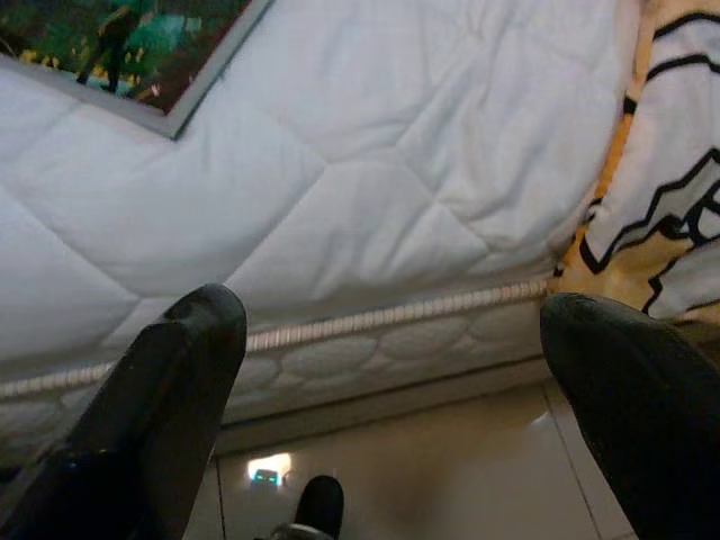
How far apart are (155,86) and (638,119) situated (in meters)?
0.252

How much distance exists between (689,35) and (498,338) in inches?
8.75

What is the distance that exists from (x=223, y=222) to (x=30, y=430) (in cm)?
20.4

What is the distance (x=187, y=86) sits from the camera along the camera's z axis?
0.222 m

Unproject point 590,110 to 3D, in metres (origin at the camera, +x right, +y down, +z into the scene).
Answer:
(0.129, -0.087, 0.256)

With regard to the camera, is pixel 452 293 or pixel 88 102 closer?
pixel 88 102

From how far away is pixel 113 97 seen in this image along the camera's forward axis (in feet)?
0.714

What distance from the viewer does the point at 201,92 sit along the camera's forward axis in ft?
0.746

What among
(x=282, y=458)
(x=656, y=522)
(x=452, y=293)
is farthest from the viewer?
(x=282, y=458)

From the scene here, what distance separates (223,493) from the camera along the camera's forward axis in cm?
65.2

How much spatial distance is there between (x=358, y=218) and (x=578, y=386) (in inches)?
6.45

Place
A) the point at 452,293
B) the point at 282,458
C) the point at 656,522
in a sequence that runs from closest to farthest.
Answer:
the point at 656,522 → the point at 452,293 → the point at 282,458

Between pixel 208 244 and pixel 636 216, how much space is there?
0.233 metres

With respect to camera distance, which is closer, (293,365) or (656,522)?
(656,522)

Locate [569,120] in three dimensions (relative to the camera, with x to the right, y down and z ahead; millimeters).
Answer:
(118, -81, 255)

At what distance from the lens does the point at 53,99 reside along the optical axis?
0.223 m

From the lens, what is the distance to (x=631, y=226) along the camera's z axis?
258 millimetres

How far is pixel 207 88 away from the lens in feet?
0.753

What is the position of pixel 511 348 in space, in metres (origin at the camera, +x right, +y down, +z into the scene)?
(0.129, 0.070, 0.389)

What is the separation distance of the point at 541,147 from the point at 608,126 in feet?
0.132

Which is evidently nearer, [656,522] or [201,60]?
[656,522]

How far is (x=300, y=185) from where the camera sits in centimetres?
23.1

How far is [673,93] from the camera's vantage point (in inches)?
9.64
